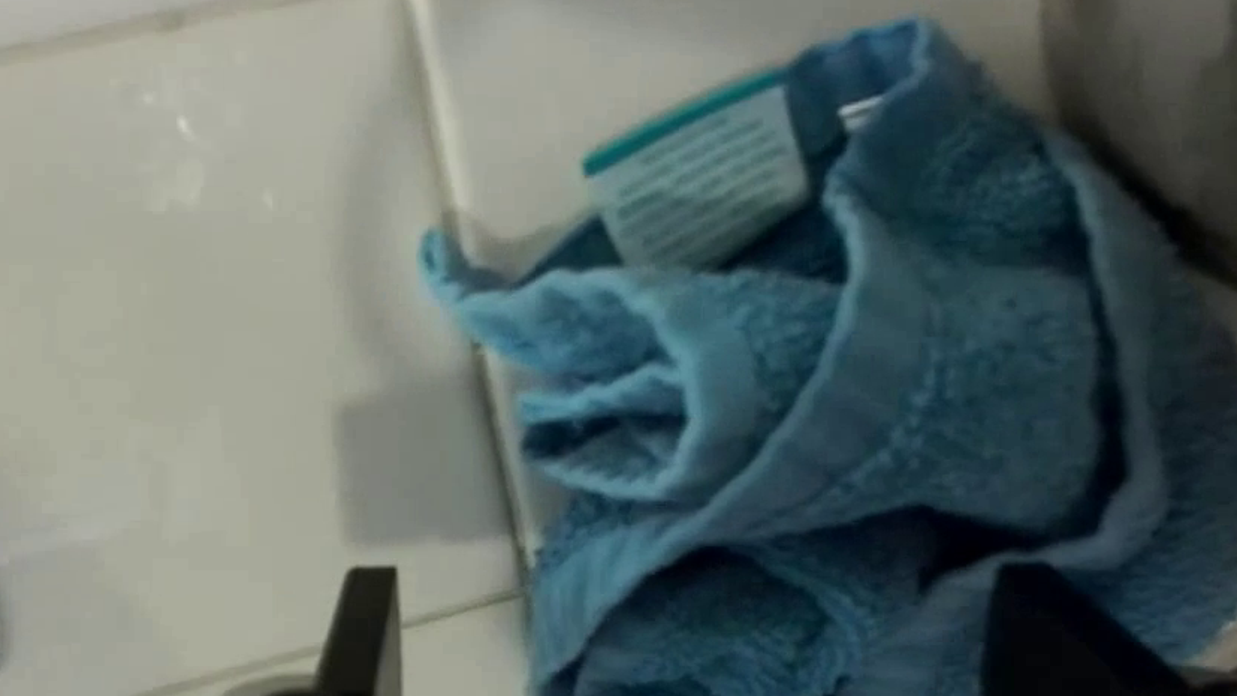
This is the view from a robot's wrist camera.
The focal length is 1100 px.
Question: How wide should I open the fingers to get around the white printed tag (centimetres)? A rough figure will do. Just the number.
Answer: 3

